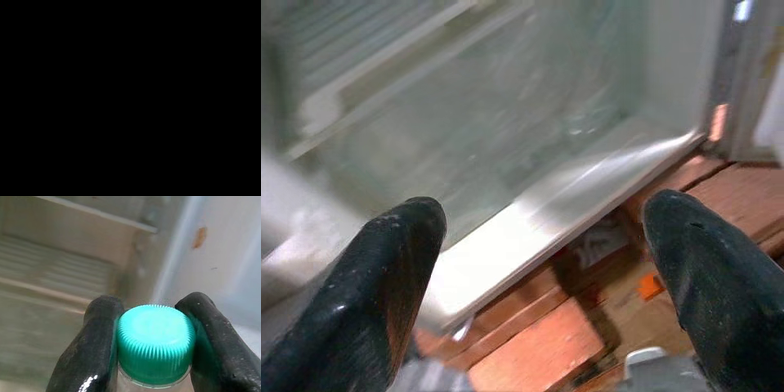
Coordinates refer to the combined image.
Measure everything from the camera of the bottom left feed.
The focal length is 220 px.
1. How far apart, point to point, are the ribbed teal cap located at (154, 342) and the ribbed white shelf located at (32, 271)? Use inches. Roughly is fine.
That's roughly 15 inches.
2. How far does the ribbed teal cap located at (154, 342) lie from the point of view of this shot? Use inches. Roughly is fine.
3 inches.
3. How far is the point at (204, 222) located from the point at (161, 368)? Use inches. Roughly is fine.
~7 inches
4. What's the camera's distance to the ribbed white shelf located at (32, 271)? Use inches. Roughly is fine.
Maybe 16 inches.
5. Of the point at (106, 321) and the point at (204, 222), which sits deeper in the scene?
Probably the point at (204, 222).
